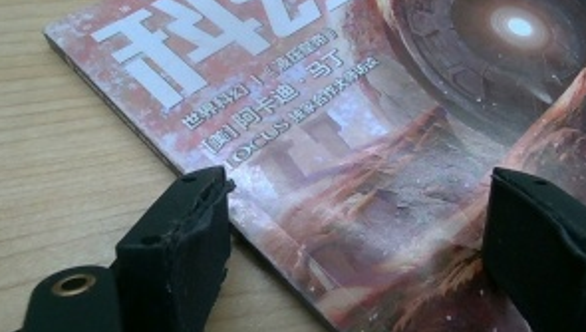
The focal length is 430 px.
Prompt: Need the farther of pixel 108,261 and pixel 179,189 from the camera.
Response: My answer is pixel 108,261.

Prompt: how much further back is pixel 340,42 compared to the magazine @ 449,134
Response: It's 2.2 cm farther away.

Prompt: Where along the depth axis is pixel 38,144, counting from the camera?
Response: It's 12.6 cm away.

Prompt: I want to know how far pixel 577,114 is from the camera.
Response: That's 12.9 cm.

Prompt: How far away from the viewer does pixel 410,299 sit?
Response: About 9.1 cm from the camera.

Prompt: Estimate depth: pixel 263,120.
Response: 11.6 cm from the camera.

